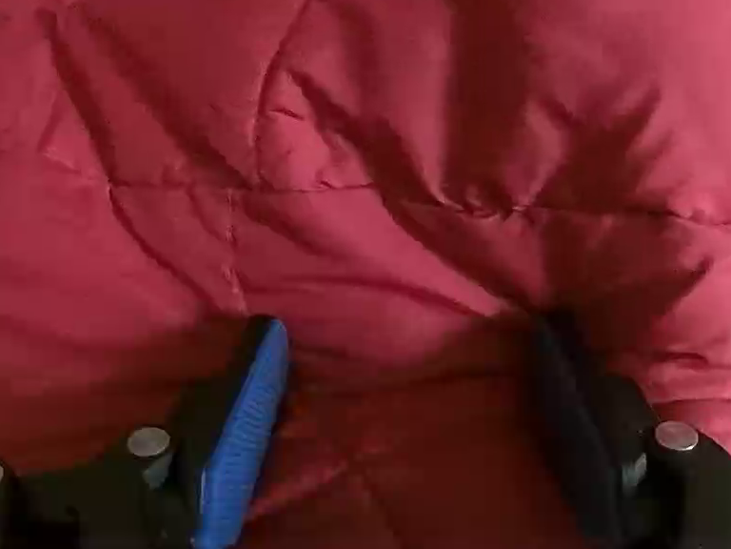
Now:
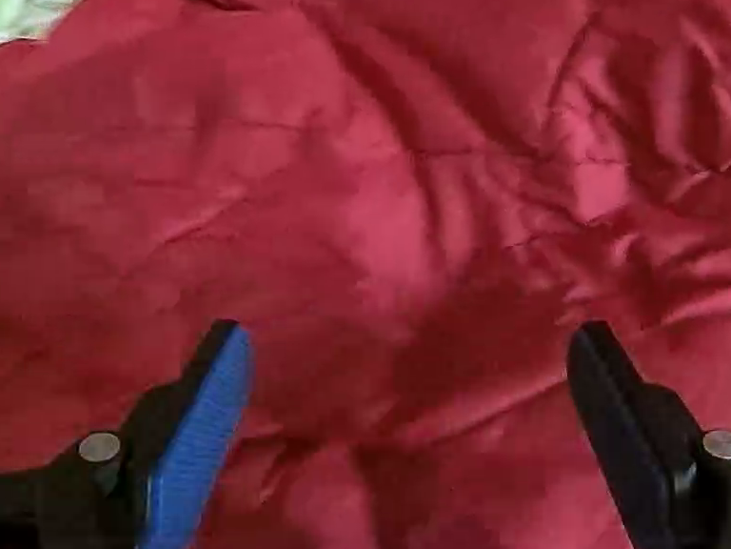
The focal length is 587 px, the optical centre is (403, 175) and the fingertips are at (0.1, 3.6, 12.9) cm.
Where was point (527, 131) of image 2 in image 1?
[232, 148]
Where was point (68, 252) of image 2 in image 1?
out of view
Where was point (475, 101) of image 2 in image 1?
[175, 110]
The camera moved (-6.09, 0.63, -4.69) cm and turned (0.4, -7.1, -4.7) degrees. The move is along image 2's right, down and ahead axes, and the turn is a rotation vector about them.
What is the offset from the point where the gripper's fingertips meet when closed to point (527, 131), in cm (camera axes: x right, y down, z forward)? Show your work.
Match in image 1: (232, 148)
Lens distortion: small
Without the rotation = (232, 148) rotated by (-0.4, 7.1, 4.7) degrees = (311, 142)
Parallax in x = 311 - 527 = -216 px
Pixels from centre = 311 - 403 = -92 px
Depth = (focal length × move right - pixels from centre × move ahead) / parallax = (587 × (-6.09) - (-92) × (-4.69)) / (-216) = (-3574.83 - 431.48) / (-216) = -4006.31 / (-216) = 18.5 cm
Right of the camera = (x - centre x) × depth / focal length = (527 - 403) × 18.5 / 587 = 3.9 cm
Down from the camera = (y - centre y) × depth / focal length = (131 - 175) × 18.5 / 587 = -1.4 cm
Offset = (right, down, depth) - fingertips = (3.9, -1.4, 18.5) - (0.1, 3.6, 12.9) = (3.8, -5.0, 5.6) cm
Would the fingertips close on that exact spot? no
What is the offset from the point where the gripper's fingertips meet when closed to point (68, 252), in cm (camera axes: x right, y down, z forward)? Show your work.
Match in image 1: out of view, so can't triangulate
Depth by eye ≈ 20.3 cm
Right of the camera ≈ -13.2 cm
Down from the camera ≈ 3.0 cm
Offset = (right, down, depth) - fingertips = (-13.2, 3.0, 20.3) - (0.1, 3.6, 12.9) = (-13.3, -0.6, 7.4) cm
Would the fingertips close on that exact spot? no
